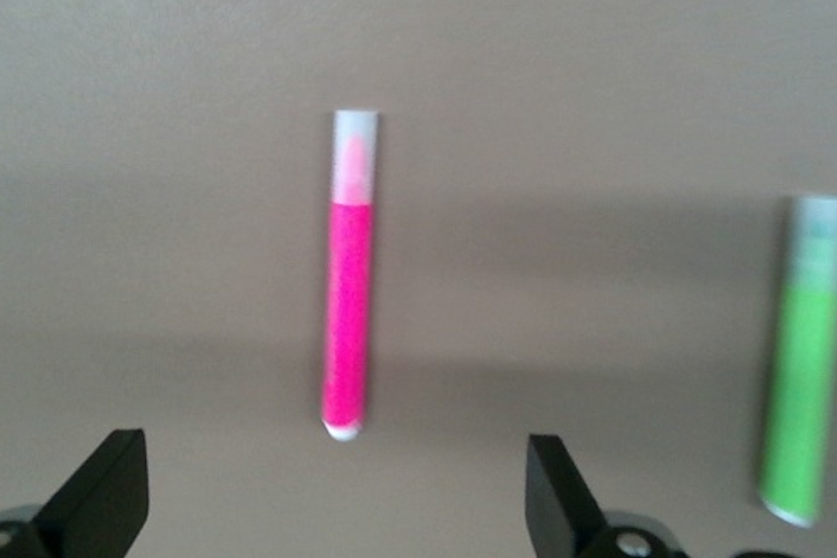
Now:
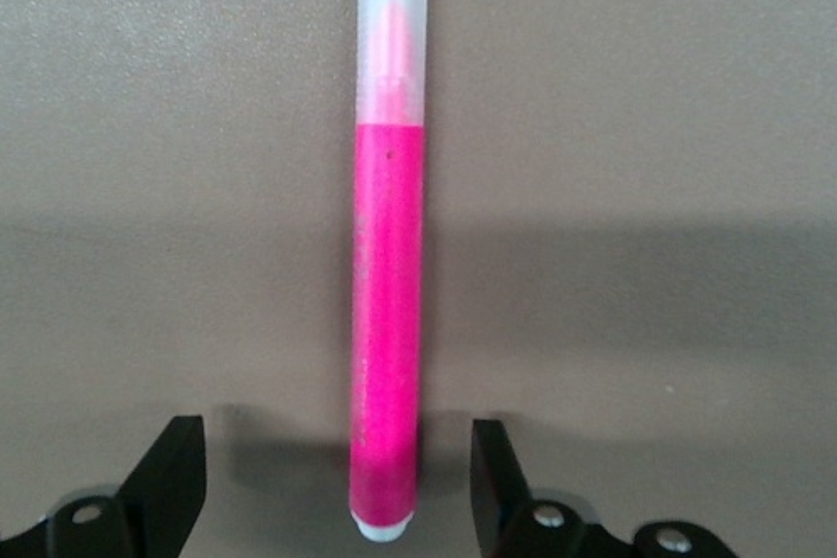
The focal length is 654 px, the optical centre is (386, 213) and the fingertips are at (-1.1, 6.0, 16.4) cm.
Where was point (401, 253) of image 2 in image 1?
[357, 278]
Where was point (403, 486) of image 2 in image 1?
[357, 406]
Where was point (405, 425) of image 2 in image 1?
[355, 370]
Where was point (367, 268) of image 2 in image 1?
[336, 285]
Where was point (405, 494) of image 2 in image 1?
[358, 410]
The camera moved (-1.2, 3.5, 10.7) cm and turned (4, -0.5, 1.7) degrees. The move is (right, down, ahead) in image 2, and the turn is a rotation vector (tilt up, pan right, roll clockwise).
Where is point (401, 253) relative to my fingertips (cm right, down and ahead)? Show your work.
Same point in image 1: (357, 278)
Lens distortion: small
With the camera's turn undone = (357, 278) rotated by (-4, 0.5, -1.7) degrees = (365, 325)
Parallax in y = 325 − 253 = 72 px
Pixels from centre = 325 − 213 = 112 px
Depth = (focal length × move down − pixels from centre × move ahead) ÷ parallax = (654 × 3.5 − 112 × 10.7) ÷ 72 = (2289 − 1198.4) ÷ 72 = 1090.6 ÷ 72 = 15.1 cm
Right of the camera = (x − centre x) × depth ÷ focal length = (401 − 386) × 15.1 ÷ 654 = 0.3 cm
Down from the camera = (y − centre y) × depth ÷ focal length = (253 − 213) × 15.1 ÷ 654 = 0.9 cm
Offset = (right, down, depth) − fingertips = (0.3, 0.9, 15.1) − (-1.1, 6.0, 16.4) = (1.4, -5.1, -1.3) cm
If I closed now, would that point be between the fingertips? no
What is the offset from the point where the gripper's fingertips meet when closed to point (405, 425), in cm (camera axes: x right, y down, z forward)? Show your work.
Same point in image 1: (355, 370)
Lens distortion: small
With the camera's turn undone = (355, 370) rotated by (-4, 0.5, -1.7) degrees = (366, 420)
Parallax in x = 366 − 405 = -39 px
Pixels from centre = 366 − 386 = -20 px
Depth = (focal length × move right − pixels from centre × move ahead) ÷ parallax = (654 × (-1.2) − (-20) × 10.7) ÷ (-39) = (-784.8 − (-214)) ÷ (-39) = -570.8 ÷ (-39) = 14.6 cm
Right of the camera = (x − centre x) × depth ÷ focal length = (405 − 386) × 14.6 ÷ 654 = 0.4 cm
Down from the camera = (y − centre y) × depth ÷ focal length = (425 − 213) × 14.6 ÷ 654 = 4.7 cm
Offset = (right, down, depth) − fingertips = (0.4, 4.7, 14.6) − (-1.1, 6.0, 16.4) = (1.5, -1.3, -1.8) cm
If I closed now, would that point be between the fingertips? maybe
